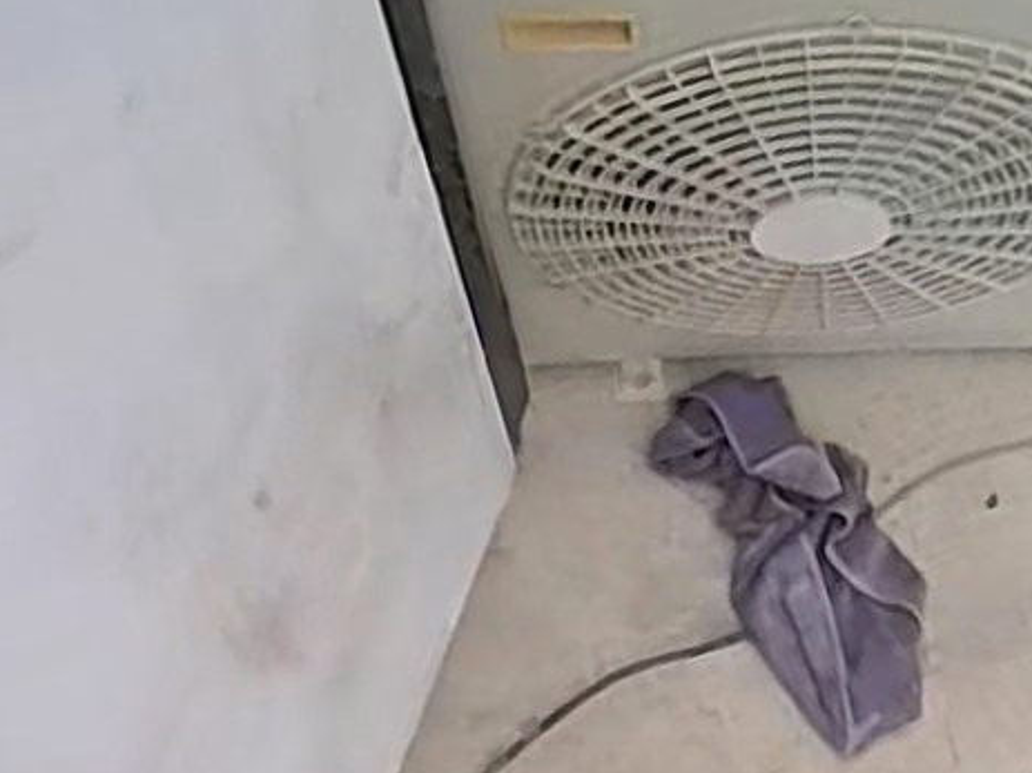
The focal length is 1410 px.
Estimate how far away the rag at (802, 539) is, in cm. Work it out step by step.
Edge pixels: (709, 377), (900, 730)
True size ≈ 38.2 cm
Size in pixels = √((900 - 709)² + (730 - 377)²) = 401 px
Distance = focal length × true size / size in pixels = 1410 × 38.2 / 401 = 134.3 cm
